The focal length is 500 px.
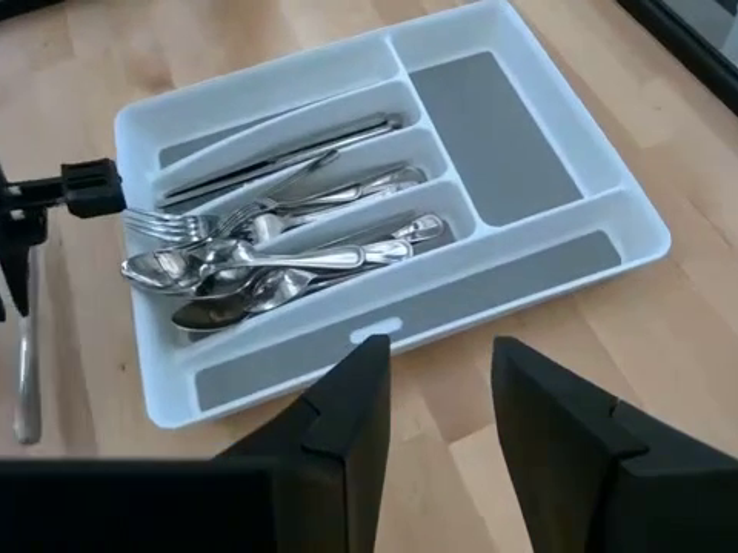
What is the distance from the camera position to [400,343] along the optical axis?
364 mm

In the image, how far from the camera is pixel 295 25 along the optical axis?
56.5cm

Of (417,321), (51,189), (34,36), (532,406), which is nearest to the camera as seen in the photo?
(532,406)

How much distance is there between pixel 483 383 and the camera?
365 millimetres

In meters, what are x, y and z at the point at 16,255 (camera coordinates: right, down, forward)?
(-0.232, -0.014, 0.338)

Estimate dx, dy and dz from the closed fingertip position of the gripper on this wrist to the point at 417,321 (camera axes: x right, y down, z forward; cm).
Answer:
(2.2, 1.7, 28.1)

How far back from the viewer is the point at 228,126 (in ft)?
1.655

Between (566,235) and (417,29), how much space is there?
265 millimetres

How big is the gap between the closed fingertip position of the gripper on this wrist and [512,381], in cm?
2.2

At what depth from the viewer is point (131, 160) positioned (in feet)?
1.527

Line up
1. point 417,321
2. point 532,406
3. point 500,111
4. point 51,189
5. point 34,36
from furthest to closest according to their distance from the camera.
point 34,36 → point 500,111 → point 417,321 → point 51,189 → point 532,406

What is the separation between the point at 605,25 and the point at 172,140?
463 mm

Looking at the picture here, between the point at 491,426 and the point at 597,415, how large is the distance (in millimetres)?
305

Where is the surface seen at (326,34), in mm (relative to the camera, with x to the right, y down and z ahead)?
(-46, -267, 552)

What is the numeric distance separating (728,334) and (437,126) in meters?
0.301

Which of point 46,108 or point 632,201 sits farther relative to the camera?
point 46,108

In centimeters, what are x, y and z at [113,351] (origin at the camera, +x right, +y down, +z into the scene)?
(-20.8, 6.1, 41.5)

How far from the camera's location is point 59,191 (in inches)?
12.88

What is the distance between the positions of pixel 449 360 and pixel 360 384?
1.011ft

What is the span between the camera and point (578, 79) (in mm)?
483

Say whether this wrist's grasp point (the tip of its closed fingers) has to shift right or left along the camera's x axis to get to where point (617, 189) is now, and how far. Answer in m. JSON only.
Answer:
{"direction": "right", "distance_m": 0.178}

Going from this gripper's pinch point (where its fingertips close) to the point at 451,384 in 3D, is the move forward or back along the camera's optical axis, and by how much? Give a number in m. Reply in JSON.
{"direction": "forward", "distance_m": 0.260}

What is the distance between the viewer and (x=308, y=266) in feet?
1.316

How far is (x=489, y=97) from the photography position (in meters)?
0.483

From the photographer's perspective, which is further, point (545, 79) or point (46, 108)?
point (46, 108)

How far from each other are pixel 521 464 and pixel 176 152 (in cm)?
49.0

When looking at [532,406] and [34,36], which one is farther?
[34,36]
